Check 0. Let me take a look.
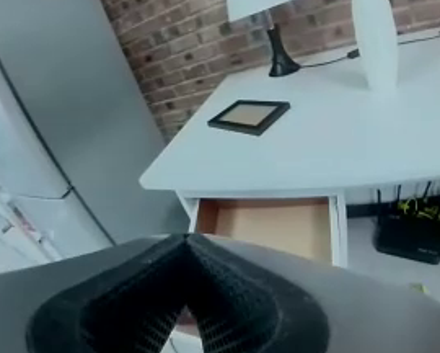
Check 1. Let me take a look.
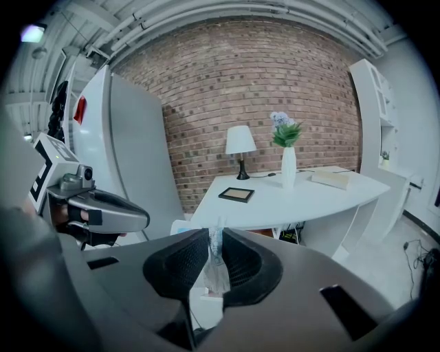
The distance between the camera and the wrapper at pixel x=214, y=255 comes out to 0.104 meters.
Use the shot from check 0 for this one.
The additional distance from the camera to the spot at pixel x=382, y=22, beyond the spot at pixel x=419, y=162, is 0.054 meters.
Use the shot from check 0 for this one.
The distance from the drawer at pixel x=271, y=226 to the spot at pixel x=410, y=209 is 0.768 meters.
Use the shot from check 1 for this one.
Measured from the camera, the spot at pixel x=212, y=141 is 0.816 meters away.
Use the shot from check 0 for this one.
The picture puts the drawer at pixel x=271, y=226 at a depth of 0.565 meters.
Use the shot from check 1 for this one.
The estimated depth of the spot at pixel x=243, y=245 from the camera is 0.071 meters.
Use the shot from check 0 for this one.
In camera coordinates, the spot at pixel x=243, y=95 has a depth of 0.629 meters.
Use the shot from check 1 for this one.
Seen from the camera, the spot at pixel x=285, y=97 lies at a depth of 0.644 meters.
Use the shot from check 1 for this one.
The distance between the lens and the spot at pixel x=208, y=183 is 0.925 meters.
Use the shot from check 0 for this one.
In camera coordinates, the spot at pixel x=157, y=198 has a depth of 1.032 meters.
